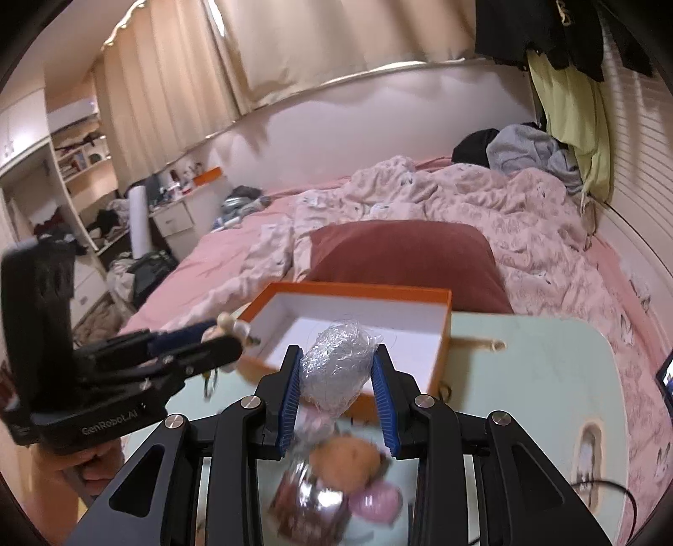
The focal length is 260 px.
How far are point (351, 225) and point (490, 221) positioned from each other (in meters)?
0.346

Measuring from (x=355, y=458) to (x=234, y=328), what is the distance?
0.133m

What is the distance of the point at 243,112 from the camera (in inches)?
43.35

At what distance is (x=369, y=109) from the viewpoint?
104.1 centimetres

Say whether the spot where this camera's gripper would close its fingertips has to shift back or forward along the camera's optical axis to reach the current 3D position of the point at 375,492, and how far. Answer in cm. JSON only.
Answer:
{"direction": "forward", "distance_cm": 2.1}

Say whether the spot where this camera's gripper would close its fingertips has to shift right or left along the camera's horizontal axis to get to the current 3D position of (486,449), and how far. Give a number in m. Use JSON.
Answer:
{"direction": "right", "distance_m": 0.045}

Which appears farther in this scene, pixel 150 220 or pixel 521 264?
pixel 150 220

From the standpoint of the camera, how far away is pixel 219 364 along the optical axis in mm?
139

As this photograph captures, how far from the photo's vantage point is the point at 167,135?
128.4 cm

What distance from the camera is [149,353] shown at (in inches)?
5.73

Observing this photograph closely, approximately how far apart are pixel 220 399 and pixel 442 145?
1.305 meters

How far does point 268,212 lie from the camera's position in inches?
52.33

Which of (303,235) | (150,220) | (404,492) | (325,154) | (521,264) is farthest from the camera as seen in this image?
(150,220)

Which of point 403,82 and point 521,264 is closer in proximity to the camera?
point 521,264

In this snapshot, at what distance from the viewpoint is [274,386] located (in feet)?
0.283

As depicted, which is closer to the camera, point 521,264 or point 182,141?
point 521,264

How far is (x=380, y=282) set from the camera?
33.6 cm

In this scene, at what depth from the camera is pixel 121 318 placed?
4.627 ft

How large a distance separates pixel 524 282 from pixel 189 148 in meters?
1.845

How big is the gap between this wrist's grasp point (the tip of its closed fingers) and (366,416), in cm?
11.8

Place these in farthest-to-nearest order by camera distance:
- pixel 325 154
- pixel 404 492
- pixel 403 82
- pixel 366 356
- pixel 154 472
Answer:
pixel 325 154 → pixel 403 82 → pixel 404 492 → pixel 366 356 → pixel 154 472

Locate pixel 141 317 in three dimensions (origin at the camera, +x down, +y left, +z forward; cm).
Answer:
(13.0, 80.2, 84.4)

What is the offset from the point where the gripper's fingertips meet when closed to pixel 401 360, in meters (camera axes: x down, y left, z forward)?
(0.044, -0.070, 0.136)

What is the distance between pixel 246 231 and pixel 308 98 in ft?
2.553

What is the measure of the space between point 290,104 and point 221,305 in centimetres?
116.3

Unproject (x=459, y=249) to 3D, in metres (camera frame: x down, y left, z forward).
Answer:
(-0.049, -0.167, 0.320)

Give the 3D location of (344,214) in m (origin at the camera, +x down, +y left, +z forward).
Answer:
(-0.262, -0.031, 0.925)
